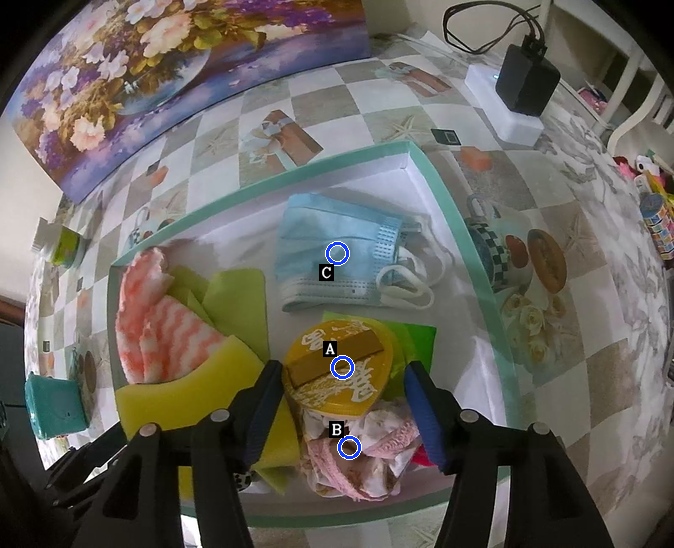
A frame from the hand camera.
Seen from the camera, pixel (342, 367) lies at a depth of 11.1 centimeters.
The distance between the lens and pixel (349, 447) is 11.1 centimeters.
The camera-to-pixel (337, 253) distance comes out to 15.3 centimeters.
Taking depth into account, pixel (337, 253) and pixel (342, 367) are 7.1 centimeters apart.
